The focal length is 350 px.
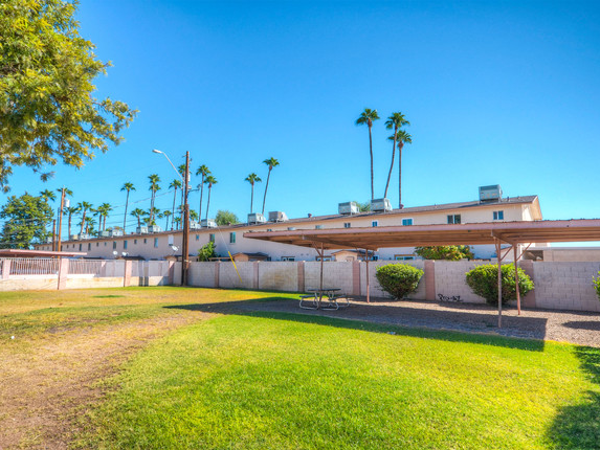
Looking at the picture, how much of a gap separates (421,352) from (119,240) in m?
46.6

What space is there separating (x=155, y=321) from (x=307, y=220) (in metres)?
23.1

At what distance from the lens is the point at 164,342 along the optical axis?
695 cm

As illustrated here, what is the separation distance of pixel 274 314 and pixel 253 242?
74.4 feet

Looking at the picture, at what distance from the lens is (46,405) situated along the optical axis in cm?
403

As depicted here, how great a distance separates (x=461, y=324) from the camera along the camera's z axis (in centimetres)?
976

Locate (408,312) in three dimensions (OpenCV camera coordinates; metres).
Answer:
(3.75, 3.03, 12.25)

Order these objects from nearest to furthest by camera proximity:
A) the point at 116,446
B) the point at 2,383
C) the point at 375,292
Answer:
the point at 116,446 → the point at 2,383 → the point at 375,292

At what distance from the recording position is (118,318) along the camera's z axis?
9714mm

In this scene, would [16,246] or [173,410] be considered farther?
[16,246]

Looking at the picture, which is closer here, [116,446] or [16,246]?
[116,446]

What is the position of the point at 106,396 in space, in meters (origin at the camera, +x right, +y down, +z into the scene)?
(-2.38, 2.10, 4.23)

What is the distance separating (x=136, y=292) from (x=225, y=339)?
50.6 feet

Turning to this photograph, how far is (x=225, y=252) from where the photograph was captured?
35304mm

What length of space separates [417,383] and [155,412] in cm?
325

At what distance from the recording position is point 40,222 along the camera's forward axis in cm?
5710

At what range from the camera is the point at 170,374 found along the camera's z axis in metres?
4.98

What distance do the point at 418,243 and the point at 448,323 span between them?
5.77 meters

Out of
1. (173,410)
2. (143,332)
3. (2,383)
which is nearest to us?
(173,410)

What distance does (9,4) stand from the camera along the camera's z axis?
5095 millimetres

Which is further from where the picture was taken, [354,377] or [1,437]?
[354,377]

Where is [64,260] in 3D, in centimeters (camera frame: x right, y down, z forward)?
(-1491, 223, 2173)

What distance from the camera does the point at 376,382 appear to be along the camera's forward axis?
4.69m
